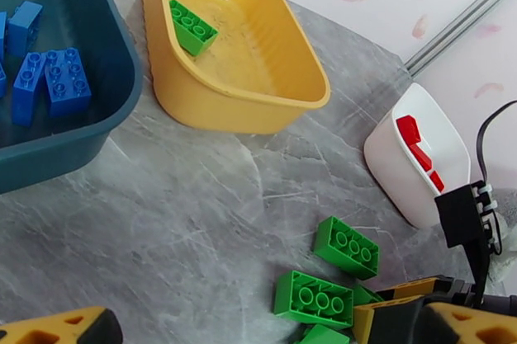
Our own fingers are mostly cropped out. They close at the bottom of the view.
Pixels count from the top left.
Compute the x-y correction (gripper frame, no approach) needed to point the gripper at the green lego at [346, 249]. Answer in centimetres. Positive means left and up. (-6.5, -11.8)
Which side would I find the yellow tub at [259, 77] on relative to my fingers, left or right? left
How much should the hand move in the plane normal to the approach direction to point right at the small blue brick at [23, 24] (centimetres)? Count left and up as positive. (18.3, 8.5)
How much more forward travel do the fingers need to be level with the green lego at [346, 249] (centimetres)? 16.2
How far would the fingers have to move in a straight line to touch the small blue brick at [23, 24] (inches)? 10.1
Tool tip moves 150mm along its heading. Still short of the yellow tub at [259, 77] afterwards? yes
